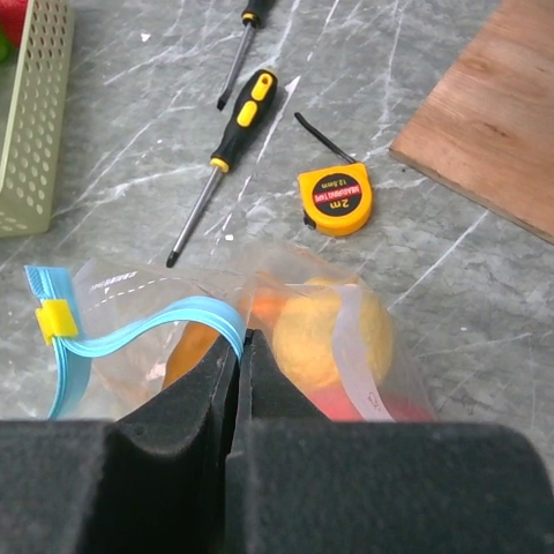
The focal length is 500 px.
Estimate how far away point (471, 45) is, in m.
0.44
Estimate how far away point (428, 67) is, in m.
0.46
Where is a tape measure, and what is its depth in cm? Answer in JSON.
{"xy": [336, 187], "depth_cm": 40.8}
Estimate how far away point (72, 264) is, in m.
0.45
